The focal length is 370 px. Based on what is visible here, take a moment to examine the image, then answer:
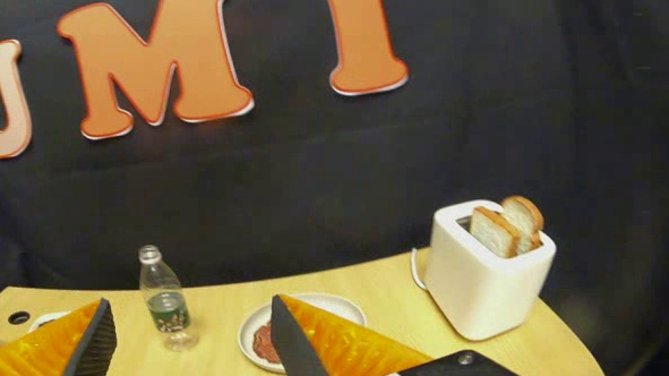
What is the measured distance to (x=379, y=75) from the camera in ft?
2.33

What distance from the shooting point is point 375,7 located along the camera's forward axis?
0.66 m

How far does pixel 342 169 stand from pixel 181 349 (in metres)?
0.49

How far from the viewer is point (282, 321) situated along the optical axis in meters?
0.14

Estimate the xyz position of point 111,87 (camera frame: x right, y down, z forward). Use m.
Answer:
(-0.444, -0.232, 0.609)

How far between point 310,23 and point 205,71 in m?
0.24

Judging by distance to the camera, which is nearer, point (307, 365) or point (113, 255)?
point (307, 365)

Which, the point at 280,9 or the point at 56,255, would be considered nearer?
the point at 280,9

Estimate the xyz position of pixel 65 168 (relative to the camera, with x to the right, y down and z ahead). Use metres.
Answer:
(-0.597, -0.038, 0.651)

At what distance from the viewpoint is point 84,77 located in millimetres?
585

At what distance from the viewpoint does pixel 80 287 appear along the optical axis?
78.2 centimetres

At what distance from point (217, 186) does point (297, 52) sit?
0.35 m

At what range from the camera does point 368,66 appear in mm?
699

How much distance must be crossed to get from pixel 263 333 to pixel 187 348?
13.1cm

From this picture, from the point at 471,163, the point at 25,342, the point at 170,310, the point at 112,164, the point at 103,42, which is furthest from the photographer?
the point at 471,163

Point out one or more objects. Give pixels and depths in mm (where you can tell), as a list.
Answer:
- white toaster (487, 272)
- small bottle (163, 298): 484 mm
- plate (247, 335): 559 mm

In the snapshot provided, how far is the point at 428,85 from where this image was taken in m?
0.74

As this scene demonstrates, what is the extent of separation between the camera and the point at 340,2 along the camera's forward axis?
2.119ft
